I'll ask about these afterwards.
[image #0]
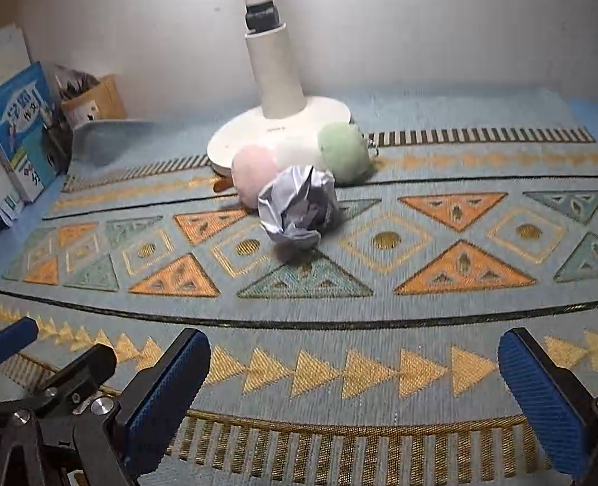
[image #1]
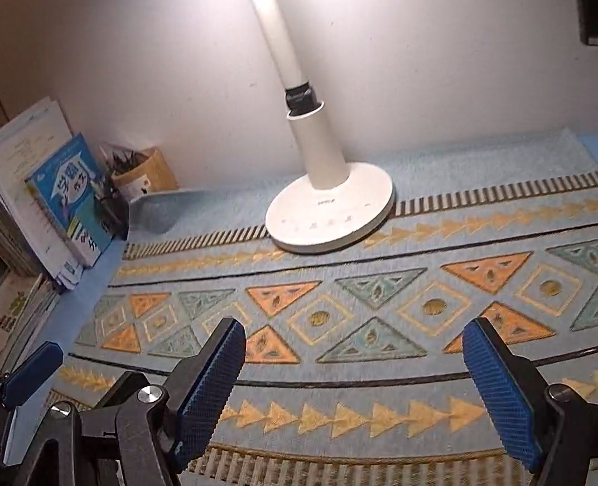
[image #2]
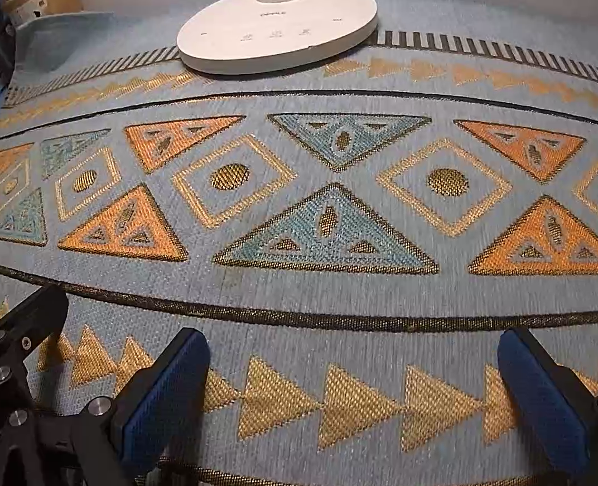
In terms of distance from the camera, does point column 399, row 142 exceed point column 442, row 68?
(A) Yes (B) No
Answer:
B
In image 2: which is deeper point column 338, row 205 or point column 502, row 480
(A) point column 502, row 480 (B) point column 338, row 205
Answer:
B
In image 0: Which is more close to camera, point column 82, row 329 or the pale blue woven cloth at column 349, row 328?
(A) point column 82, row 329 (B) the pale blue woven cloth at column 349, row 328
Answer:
B
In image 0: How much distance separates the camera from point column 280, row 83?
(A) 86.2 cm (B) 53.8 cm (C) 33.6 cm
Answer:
C
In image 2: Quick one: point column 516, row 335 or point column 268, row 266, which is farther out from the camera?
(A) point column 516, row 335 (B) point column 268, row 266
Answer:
B
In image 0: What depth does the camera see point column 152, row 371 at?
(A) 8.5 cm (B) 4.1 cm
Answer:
A
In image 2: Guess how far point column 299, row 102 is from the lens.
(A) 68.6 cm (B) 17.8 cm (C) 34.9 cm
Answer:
B
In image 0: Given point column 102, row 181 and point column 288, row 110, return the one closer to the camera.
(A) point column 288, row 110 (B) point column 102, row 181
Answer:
A
